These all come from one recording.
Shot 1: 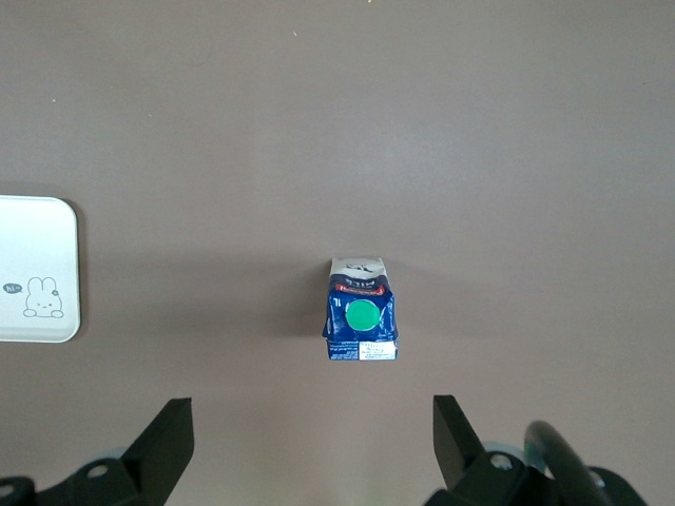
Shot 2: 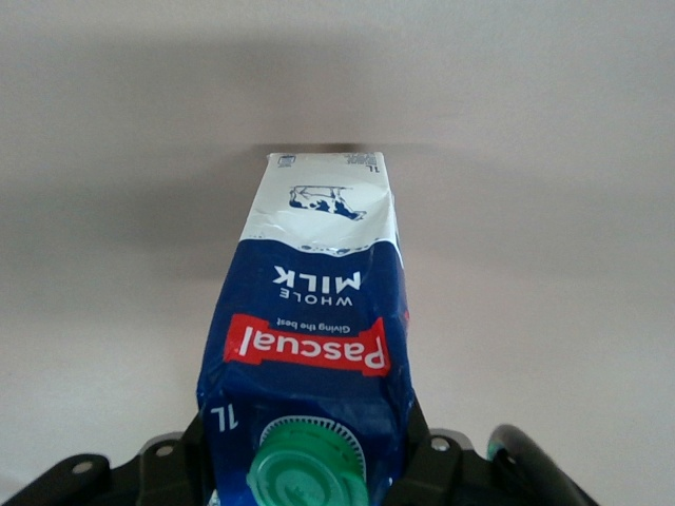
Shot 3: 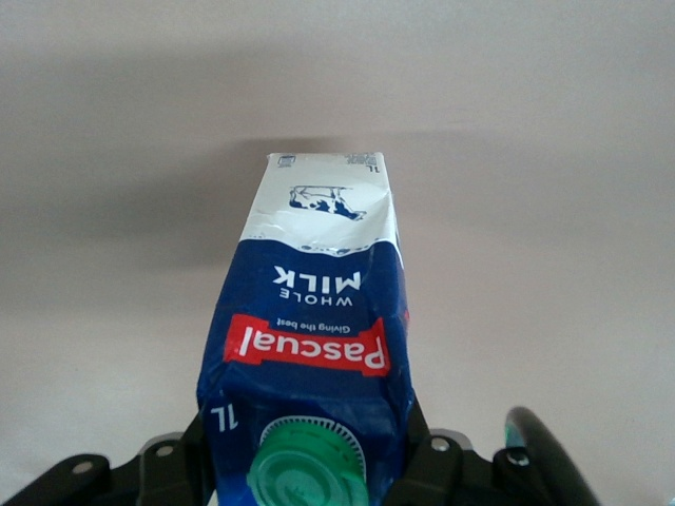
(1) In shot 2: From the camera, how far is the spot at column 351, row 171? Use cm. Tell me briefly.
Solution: Close to 24.1 cm.
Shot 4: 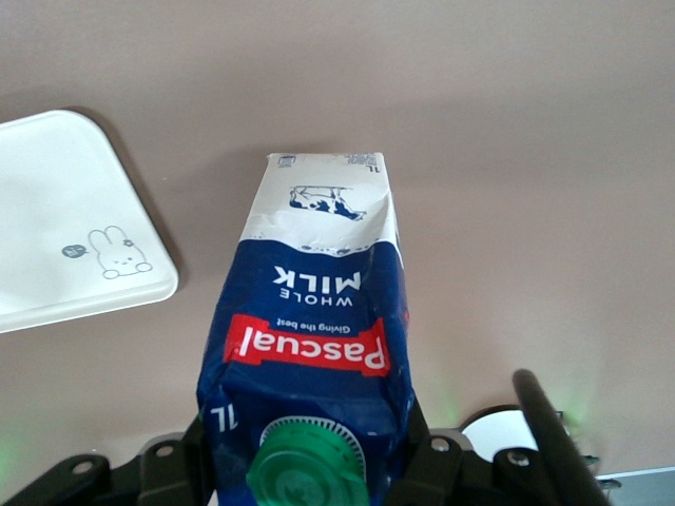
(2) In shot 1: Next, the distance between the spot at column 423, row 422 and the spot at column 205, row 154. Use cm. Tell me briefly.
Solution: Close to 53.5 cm.
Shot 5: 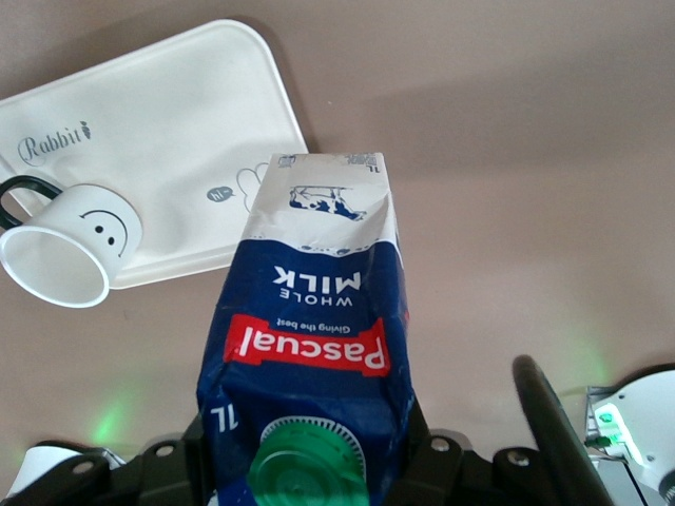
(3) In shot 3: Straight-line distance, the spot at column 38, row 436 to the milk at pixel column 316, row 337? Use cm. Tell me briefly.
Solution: Roughly 60.1 cm.
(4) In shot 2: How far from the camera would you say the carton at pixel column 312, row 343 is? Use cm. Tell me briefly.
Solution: I'd say 13.3 cm.
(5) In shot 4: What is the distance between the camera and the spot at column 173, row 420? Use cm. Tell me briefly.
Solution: Maybe 60.9 cm.
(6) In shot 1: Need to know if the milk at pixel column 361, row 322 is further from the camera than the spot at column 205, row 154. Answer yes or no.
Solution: No
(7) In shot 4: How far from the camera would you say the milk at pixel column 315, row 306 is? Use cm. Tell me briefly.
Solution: Close to 15.1 cm.
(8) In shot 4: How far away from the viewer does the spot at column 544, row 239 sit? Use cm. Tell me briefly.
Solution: It's roughly 44.7 cm from the lens.
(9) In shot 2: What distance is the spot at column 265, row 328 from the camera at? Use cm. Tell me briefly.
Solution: Roughly 13.7 cm.
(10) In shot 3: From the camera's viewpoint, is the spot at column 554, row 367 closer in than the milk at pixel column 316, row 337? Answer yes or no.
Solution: No
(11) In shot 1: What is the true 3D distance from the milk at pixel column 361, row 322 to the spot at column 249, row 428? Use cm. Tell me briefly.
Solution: About 35.1 cm, straight-line.
